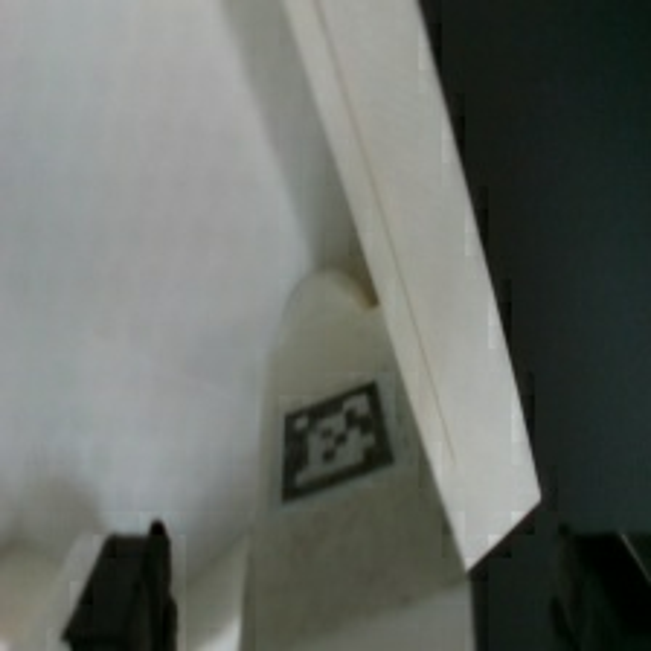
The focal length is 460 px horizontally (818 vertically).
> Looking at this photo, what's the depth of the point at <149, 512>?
Approximately 6.0 inches.
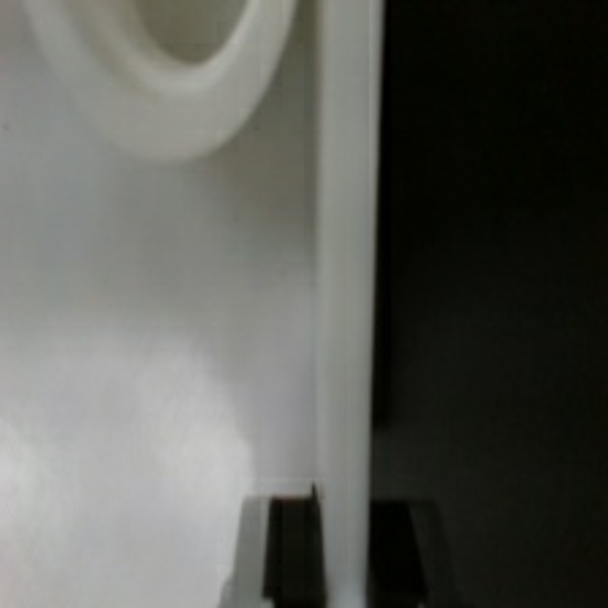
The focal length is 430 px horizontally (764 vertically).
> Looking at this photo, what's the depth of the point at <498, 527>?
Approximately 4.3 inches.
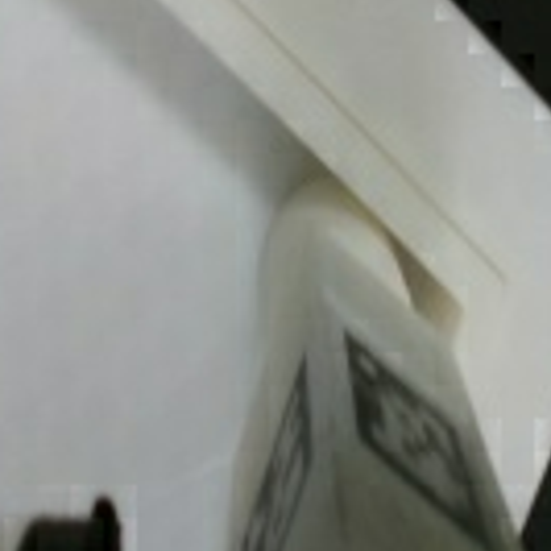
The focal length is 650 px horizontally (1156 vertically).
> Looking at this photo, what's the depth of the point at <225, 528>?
Approximately 6.4 inches.
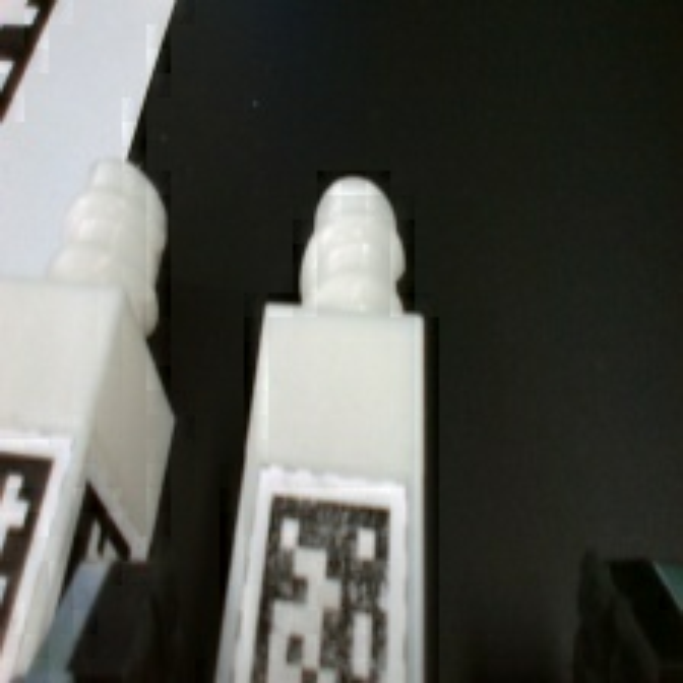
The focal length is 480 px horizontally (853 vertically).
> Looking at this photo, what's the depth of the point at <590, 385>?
Approximately 4.7 inches.
